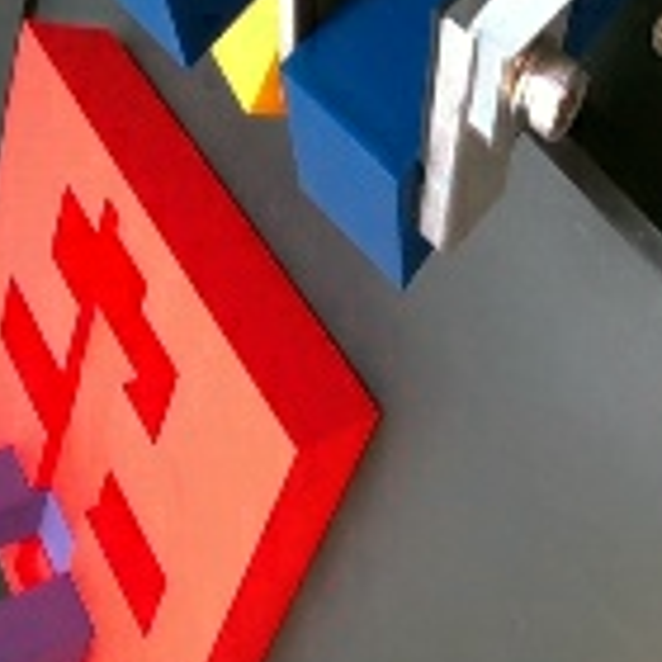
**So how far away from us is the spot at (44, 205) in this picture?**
Roughly 37.6 cm.

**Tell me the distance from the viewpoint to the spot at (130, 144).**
Roughly 34.7 cm.

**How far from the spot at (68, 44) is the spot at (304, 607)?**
Roughly 24.3 cm.

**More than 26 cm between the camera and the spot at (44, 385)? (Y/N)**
Y.

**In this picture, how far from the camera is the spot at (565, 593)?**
Roughly 26.6 cm.

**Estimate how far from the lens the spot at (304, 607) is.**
Roughly 35.8 cm.

